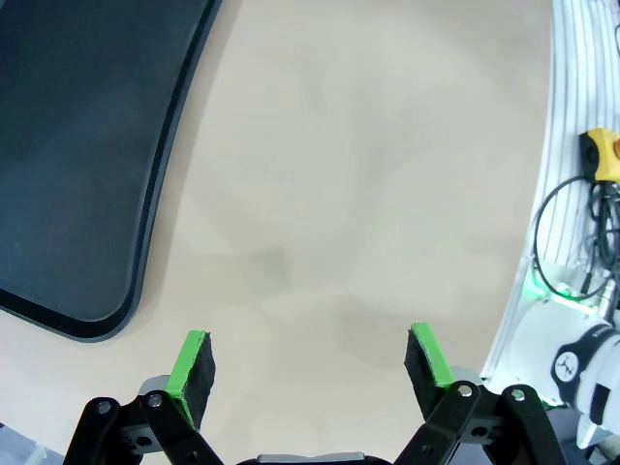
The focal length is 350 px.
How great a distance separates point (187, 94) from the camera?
23.6 centimetres

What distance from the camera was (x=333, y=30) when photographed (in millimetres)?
243

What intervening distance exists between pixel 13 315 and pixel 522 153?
49.4cm

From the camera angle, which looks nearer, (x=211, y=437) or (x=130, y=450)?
(x=130, y=450)

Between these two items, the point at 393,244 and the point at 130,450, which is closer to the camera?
the point at 130,450

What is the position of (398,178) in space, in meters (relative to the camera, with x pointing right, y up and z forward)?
(0.070, 0.047, 0.263)

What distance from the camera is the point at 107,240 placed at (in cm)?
23.8

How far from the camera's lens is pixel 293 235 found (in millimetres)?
258

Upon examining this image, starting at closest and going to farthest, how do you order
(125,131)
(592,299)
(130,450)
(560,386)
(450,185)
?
(130,450)
(125,131)
(450,185)
(560,386)
(592,299)

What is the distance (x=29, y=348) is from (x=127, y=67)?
263mm

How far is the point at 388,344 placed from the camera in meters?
0.278

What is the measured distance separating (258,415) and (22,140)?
312 mm

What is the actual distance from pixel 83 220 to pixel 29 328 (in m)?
0.124

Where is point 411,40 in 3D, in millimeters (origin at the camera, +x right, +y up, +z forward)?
(85, 165, 250)

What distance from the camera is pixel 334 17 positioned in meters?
0.241

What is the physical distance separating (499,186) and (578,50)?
1.449 ft

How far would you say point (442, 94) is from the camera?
259 millimetres

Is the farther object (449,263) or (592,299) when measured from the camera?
(592,299)

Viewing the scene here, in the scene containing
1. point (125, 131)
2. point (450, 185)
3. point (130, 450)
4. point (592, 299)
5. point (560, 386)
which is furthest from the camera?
point (592, 299)

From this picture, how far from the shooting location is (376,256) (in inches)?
10.53

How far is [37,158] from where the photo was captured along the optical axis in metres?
0.222

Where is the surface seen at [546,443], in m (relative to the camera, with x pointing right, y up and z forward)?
(0.064, -0.055, 0.067)

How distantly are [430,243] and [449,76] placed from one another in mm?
143
